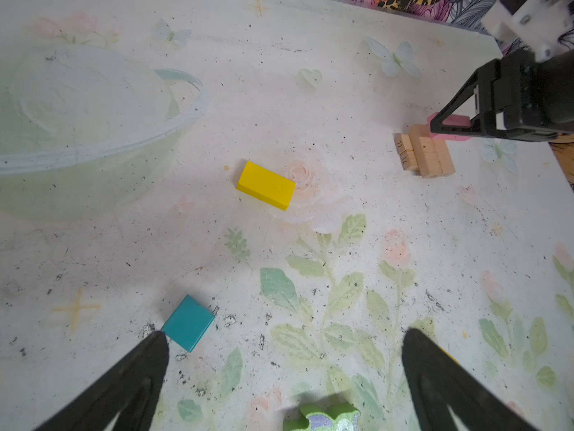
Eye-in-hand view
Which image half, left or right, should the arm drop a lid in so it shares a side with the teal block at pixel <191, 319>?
Left
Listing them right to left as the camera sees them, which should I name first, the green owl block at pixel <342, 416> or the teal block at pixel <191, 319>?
The green owl block
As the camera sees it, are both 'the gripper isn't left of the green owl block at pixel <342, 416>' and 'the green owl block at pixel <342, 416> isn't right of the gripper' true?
No
